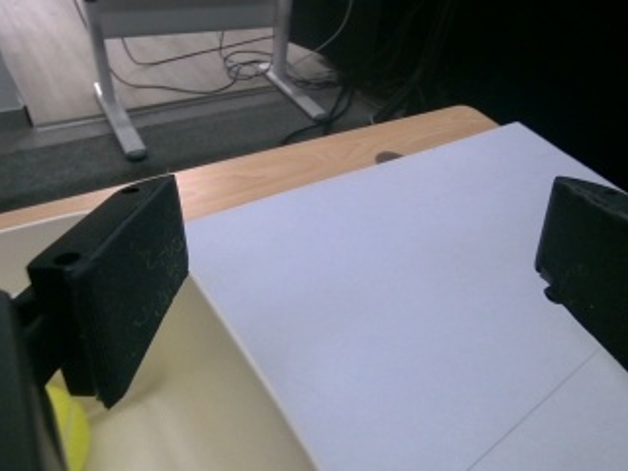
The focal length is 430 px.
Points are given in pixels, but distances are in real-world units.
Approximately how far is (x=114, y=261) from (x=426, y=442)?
276mm

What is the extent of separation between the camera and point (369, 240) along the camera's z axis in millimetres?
421

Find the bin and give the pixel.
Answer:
(214, 413)

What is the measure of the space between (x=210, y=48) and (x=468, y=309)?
7.429ft

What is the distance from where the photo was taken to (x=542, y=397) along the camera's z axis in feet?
1.063

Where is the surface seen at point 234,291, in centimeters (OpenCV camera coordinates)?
(-6.4, 4.6, 35.2)

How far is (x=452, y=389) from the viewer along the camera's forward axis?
12.52 inches

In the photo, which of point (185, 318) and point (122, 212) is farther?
point (185, 318)

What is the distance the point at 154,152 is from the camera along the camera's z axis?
5.128ft

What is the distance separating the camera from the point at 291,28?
6.924ft

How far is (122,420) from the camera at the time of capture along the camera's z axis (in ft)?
0.895

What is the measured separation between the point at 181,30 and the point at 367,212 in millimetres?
1553

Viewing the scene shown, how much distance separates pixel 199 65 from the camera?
2099 mm

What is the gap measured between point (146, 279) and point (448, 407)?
0.284 metres

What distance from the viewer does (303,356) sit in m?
0.320

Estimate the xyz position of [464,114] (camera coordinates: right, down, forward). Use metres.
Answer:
(0.254, -0.204, 0.706)

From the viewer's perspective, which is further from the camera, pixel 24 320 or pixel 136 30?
pixel 136 30
